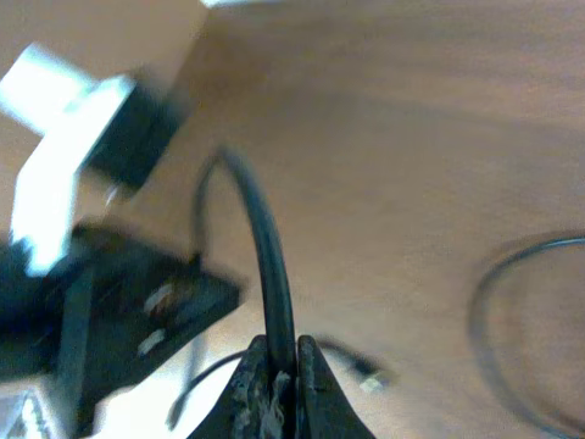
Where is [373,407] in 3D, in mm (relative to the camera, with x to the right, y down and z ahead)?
(70, 164, 345)

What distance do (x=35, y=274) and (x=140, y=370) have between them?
5.7cm

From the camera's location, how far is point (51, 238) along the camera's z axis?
5.62 inches

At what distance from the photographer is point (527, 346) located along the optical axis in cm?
29.5

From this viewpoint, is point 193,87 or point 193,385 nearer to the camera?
point 193,385

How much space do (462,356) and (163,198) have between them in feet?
1.62

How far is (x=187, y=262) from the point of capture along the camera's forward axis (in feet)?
0.62

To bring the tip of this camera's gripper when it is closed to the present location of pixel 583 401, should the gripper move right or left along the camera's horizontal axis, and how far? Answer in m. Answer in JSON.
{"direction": "right", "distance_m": 0.197}

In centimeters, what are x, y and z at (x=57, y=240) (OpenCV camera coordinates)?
(-8.6, 0.8, 14.2)

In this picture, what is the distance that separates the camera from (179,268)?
0.18m

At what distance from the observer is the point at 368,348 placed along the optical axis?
1.196ft

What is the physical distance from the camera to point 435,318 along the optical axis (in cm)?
33.9

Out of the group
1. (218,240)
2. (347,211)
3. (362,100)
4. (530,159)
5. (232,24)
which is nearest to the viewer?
(530,159)

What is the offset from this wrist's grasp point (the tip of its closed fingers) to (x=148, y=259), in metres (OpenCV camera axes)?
(-0.055, -0.019, 0.060)

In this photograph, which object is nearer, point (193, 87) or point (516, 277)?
point (516, 277)

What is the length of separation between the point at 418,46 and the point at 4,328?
45.2 centimetres

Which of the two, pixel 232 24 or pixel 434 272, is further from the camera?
pixel 232 24

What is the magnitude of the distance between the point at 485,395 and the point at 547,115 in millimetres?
236

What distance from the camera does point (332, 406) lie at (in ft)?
0.21

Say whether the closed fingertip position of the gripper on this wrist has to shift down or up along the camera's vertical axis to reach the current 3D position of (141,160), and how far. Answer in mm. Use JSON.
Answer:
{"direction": "up", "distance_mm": 58}

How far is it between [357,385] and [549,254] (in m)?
0.19

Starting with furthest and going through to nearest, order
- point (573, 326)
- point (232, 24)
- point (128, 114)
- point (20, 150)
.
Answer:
point (232, 24), point (20, 150), point (573, 326), point (128, 114)

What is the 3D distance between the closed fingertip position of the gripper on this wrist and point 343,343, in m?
0.30

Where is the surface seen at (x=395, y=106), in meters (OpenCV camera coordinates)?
(0.112, -0.123, 0.432)

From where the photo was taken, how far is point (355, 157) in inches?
17.43

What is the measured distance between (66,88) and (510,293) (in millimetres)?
324

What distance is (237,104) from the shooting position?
0.61 m
